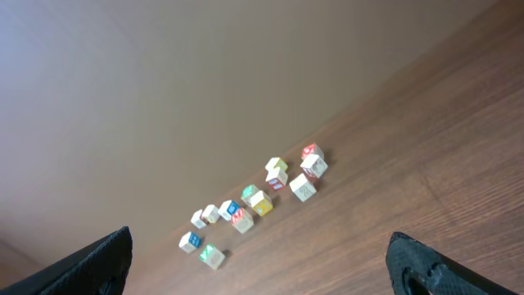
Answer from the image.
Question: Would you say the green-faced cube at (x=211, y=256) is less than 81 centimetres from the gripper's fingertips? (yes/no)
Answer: Yes.

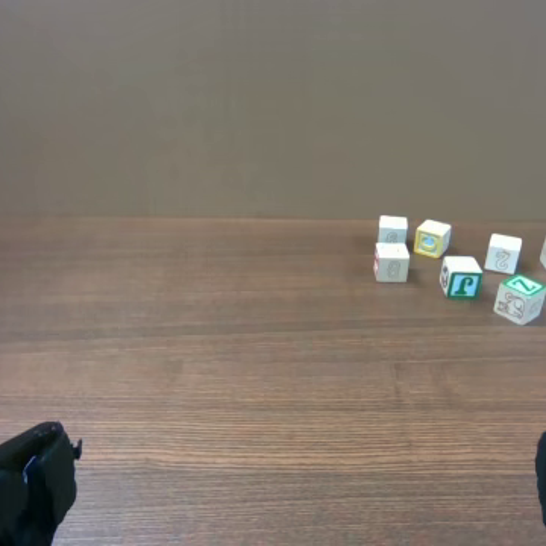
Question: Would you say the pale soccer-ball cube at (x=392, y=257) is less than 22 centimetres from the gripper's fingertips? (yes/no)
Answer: No.

